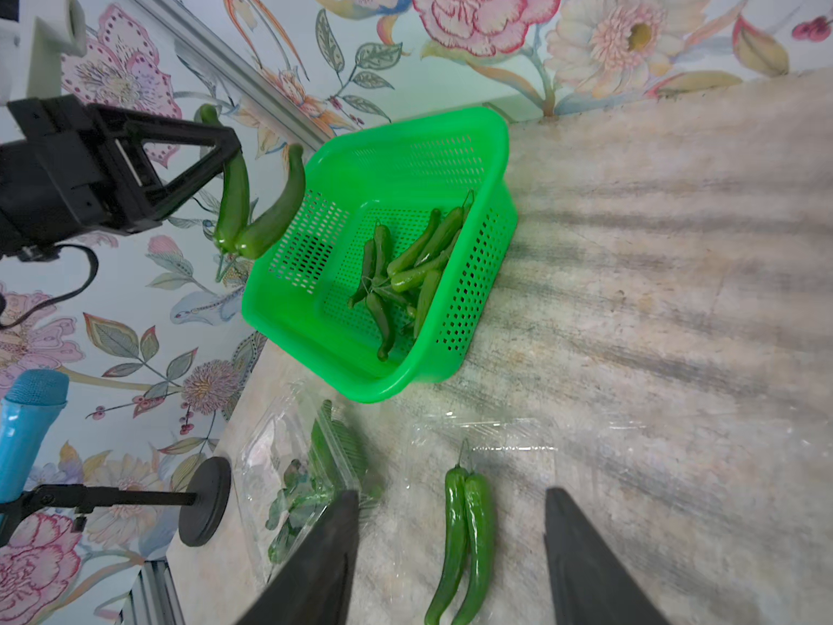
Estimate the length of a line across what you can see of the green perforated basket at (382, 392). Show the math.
Actual size ≈ 26.3 cm
Edge pixels: (330, 385), (436, 115)
Size in pixels = √((436 − 330)² + (385 − 115)²) = 290 px
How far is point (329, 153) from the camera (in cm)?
51.2
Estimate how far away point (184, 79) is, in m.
0.545
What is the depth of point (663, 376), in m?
0.253
